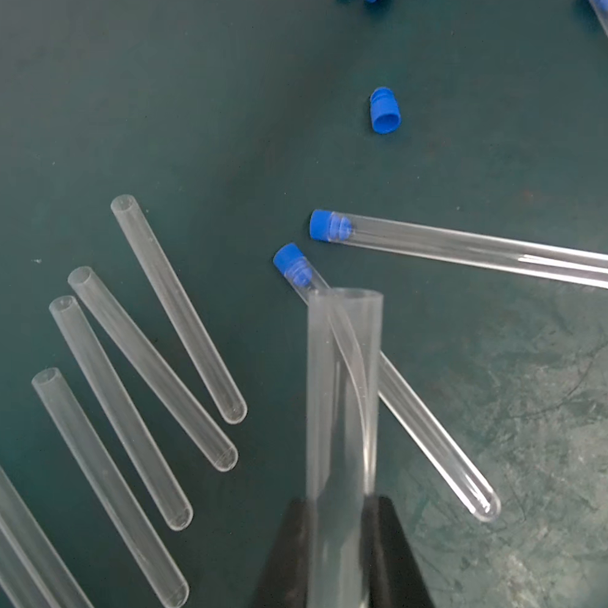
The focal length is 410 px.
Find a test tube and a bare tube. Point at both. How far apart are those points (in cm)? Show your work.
Test tube: pixel (528, 258), depth ≈ 20.3 cm
Bare tube: pixel (80, 337), depth ≈ 25.4 cm
Offset across the image ≈ 25.7 cm
Depth offset = 25.4 - 20.3 = 5.1 cm
Straight-line distance = √(offset across the image² + depth offset²) = √(25.7² + 5.1²) = 26.2 cm
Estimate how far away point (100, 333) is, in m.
0.251
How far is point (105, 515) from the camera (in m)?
0.233
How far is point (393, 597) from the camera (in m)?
0.061
